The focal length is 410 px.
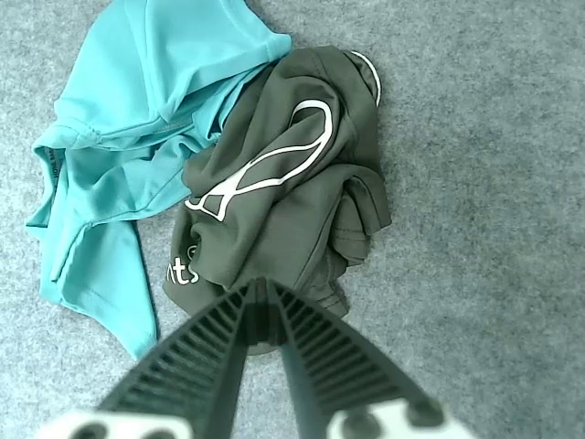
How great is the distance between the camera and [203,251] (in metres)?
0.221

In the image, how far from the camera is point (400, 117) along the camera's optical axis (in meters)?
0.257

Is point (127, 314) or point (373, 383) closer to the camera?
point (373, 383)

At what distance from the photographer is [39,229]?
0.260 meters

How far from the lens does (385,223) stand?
249 mm

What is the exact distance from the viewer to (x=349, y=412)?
0.265ft

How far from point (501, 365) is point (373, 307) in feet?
0.300

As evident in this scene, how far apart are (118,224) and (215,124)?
0.086 m

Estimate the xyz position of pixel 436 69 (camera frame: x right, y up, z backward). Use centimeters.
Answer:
(9.3, 9.0, -25.4)

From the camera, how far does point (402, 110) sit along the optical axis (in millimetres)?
257

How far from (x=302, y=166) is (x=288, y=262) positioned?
52 millimetres

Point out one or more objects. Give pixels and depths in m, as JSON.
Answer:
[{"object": "dark green shirt", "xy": [292, 192], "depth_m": 0.225}, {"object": "teal shirt", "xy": [138, 119], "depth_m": 0.236}]

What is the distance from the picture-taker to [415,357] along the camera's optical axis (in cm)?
27.0

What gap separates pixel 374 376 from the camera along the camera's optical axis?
0.090m

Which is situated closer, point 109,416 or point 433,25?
point 109,416

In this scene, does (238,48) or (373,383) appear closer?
(373,383)

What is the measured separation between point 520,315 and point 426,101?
14.8cm

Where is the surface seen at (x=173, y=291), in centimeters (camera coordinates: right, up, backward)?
(-6.6, -4.4, -24.5)
